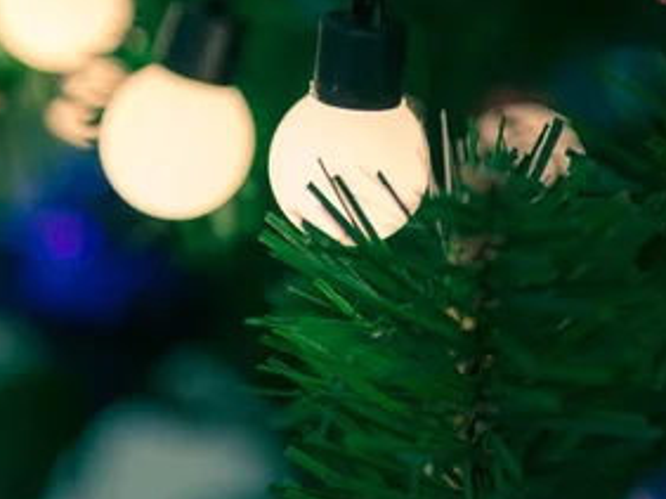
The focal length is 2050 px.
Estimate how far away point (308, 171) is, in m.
0.260
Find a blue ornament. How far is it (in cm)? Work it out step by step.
Pixel: (76, 258)
Edge pixels: (8, 221), (168, 299)
Size in pixels = sqrt((168 - 8)^2 + (299 - 221)^2) = 178 px
Physical size: about 3.6 cm
Depth = focal length * physical size / size in pixels = 2050 * 3.6 / 178 = 41.5 cm
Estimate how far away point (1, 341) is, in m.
0.426
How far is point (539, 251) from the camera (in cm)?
22.3
